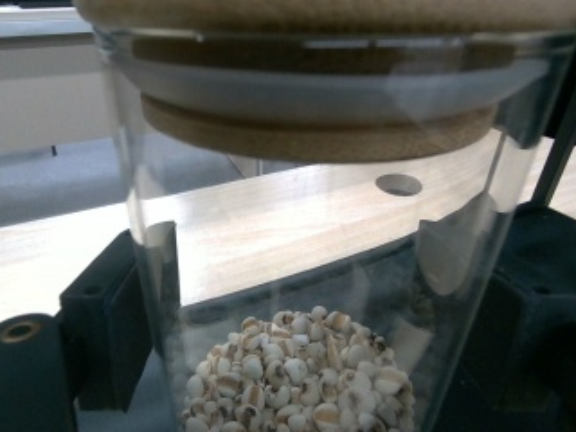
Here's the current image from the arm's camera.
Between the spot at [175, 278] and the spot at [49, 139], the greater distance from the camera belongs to the spot at [49, 139].
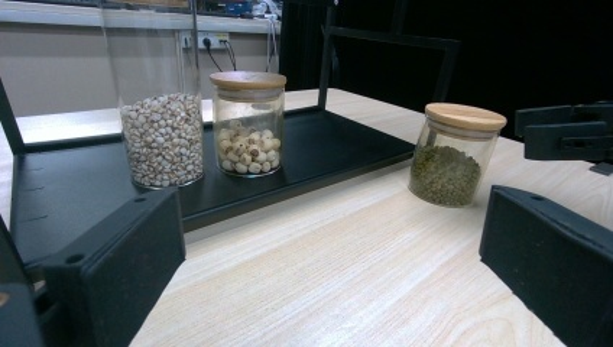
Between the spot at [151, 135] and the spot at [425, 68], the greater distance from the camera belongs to the spot at [425, 68].
